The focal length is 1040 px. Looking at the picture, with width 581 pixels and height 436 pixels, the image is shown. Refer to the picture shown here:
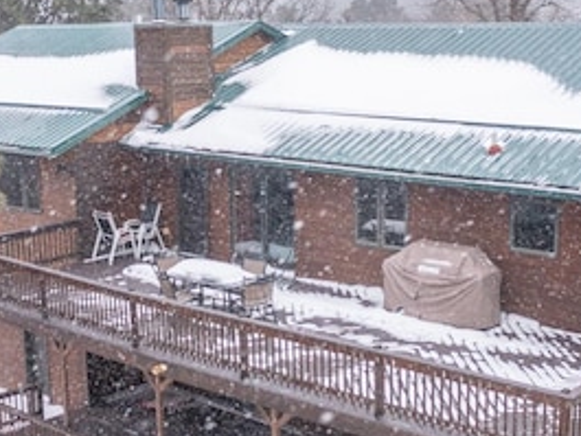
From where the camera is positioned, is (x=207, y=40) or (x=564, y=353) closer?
(x=564, y=353)

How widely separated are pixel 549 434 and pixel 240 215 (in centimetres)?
968

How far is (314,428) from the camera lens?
60.2 ft

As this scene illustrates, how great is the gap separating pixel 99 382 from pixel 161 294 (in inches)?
146

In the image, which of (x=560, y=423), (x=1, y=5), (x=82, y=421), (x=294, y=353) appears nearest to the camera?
(x=560, y=423)

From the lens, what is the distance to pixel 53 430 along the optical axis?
18.0 meters

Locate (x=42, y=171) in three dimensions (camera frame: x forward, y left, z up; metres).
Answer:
(21.22, 5.00, 0.91)

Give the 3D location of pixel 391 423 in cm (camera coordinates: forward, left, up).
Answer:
(1261, -123, -252)

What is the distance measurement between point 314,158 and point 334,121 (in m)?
1.43

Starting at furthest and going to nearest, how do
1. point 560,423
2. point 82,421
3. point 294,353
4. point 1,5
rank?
point 1,5
point 82,421
point 294,353
point 560,423

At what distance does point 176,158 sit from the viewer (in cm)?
2095

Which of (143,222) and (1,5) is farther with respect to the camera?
(1,5)

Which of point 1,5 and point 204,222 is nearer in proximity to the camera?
point 204,222

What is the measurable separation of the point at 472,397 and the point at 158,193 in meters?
10.3

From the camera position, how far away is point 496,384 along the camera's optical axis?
1164cm

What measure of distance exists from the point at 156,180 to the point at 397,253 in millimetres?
6354

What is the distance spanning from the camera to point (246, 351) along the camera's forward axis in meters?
14.3

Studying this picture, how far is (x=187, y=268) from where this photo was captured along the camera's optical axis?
16763 mm

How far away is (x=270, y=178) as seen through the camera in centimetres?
1973

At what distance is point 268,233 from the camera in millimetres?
19894

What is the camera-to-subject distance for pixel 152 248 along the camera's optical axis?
820 inches

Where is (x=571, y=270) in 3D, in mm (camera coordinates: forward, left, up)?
(15539, -4191, -790)

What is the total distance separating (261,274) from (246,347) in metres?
3.91
